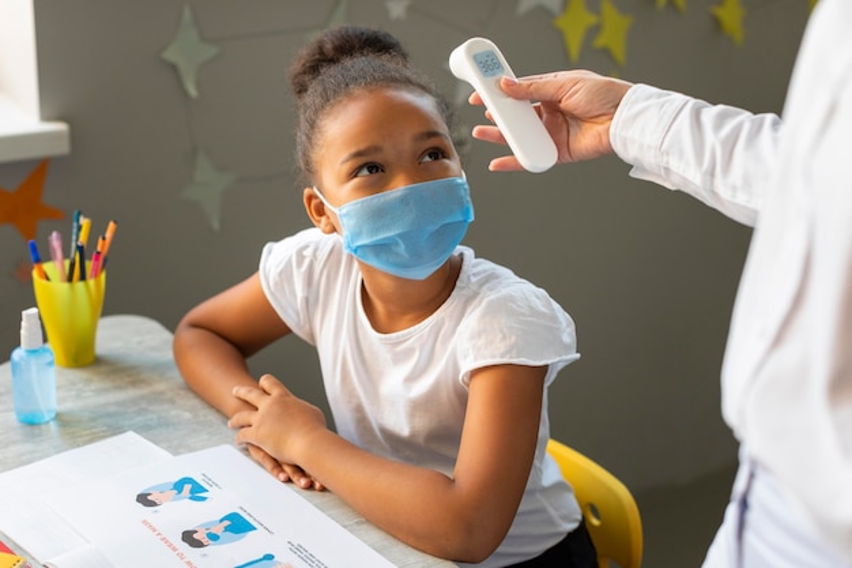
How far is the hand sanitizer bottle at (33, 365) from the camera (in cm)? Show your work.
Opposite edges: (29, 308), (37, 424)
Physical size ≈ 15.0 cm
Size in pixels = √((37 − 29)² + (424 − 308)²) = 116 px
Focal length ≈ 1090 px
Depth = focal length × physical size ÷ size in pixels = 1090 × 15.0 ÷ 116 = 140.9 cm
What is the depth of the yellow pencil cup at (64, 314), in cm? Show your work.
Opposite edges: (54, 262), (55, 363)
Physical size ≈ 14.4 cm
Size in pixels = √((55 − 54)² + (363 − 262)²) = 101 px
Depth = focal length × physical size ÷ size in pixels = 1090 × 14.4 ÷ 101 = 155.4 cm
